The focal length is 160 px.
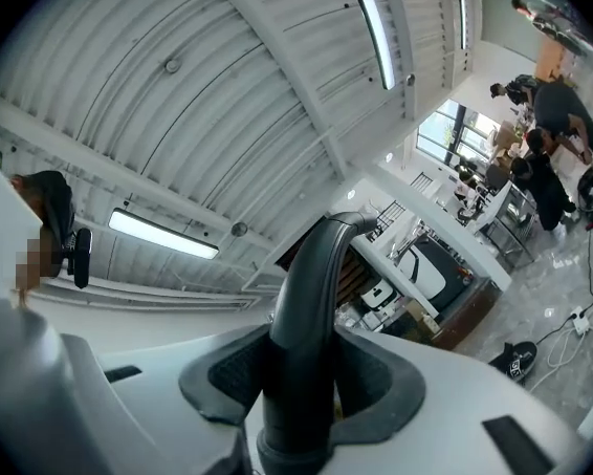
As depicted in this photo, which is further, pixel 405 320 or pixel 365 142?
pixel 365 142

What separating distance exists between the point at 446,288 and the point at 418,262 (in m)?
0.556

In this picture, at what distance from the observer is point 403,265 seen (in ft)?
6.819

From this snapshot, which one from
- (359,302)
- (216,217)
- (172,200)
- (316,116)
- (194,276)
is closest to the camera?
(172,200)

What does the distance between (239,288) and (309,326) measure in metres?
3.128

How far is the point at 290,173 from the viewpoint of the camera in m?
2.067

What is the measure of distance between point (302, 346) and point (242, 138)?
6.011 ft

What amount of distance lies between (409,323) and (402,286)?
0.918 meters

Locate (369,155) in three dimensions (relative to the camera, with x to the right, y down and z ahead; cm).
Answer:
(120.5, -138.8, 238.0)

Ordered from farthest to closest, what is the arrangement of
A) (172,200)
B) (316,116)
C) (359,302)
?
1. (359,302)
2. (316,116)
3. (172,200)

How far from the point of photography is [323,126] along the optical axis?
1.624 meters

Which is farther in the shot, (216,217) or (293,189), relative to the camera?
(293,189)

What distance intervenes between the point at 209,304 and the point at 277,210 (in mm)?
2006

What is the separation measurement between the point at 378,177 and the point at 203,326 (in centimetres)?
369.6

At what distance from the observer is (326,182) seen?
100.59 inches

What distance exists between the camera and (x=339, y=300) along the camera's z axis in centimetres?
366.0

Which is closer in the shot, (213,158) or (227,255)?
(213,158)

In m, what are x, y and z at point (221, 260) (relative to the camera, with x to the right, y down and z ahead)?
(-1.105, 0.330, 2.210)

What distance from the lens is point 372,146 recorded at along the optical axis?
7.893ft

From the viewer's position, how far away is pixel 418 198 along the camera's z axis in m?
1.812

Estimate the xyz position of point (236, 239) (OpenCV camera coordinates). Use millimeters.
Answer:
(-917, 26, 2344)

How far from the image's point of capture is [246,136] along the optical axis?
1463 millimetres

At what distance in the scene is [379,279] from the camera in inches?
103.34
